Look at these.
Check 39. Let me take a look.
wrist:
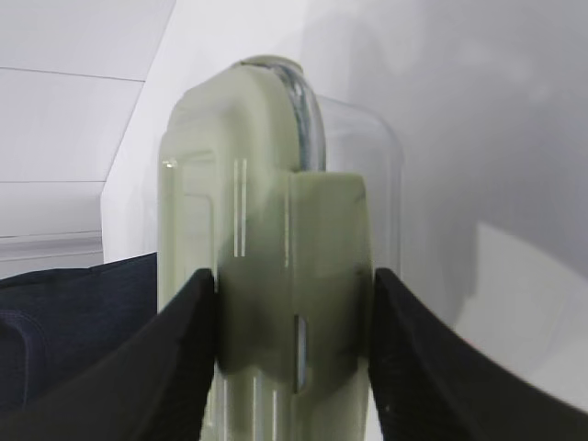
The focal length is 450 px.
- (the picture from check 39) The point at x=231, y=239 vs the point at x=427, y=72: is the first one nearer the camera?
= Yep
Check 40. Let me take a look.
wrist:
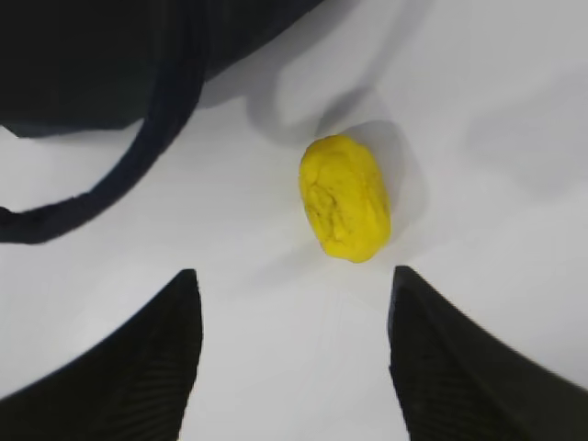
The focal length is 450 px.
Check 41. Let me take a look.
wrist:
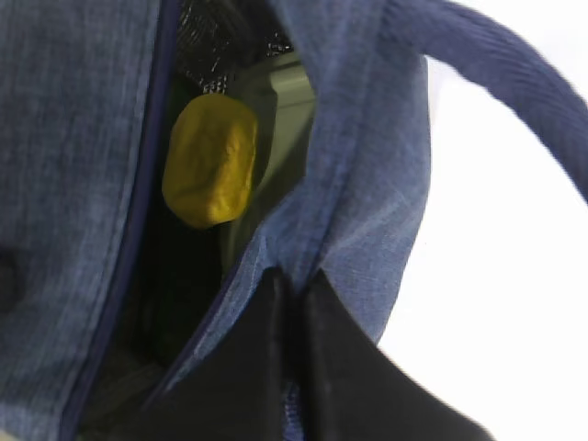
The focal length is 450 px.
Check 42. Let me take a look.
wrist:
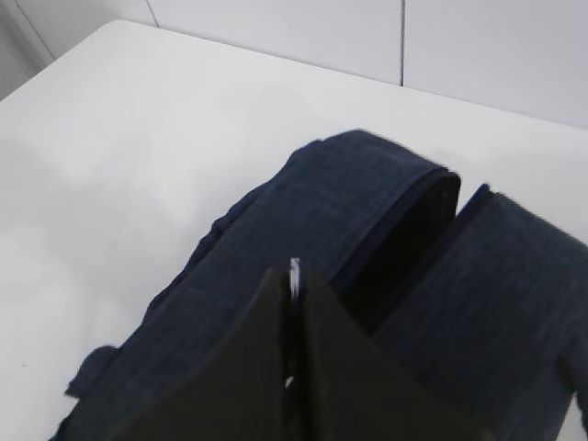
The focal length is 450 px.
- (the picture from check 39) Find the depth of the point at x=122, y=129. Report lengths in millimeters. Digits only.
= 664
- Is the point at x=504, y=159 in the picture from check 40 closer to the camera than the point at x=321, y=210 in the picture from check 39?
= Nope
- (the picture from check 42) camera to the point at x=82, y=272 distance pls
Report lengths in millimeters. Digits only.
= 447
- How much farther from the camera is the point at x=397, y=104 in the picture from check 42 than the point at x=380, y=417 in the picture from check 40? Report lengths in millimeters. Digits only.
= 260
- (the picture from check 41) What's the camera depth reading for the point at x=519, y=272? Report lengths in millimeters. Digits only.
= 306
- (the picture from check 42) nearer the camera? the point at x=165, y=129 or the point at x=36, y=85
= point at x=165, y=129
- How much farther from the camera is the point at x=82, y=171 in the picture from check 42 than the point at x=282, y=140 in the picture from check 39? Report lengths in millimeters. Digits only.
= 450
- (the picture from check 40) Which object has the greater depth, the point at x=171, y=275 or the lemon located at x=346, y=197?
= point at x=171, y=275
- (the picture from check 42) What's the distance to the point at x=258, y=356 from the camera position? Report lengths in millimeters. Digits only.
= 78
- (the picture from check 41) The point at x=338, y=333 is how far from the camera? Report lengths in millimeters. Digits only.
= 85
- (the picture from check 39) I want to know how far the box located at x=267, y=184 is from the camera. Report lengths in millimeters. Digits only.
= 101
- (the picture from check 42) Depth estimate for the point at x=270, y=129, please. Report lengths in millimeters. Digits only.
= 541
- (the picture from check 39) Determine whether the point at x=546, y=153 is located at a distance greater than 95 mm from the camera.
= Yep
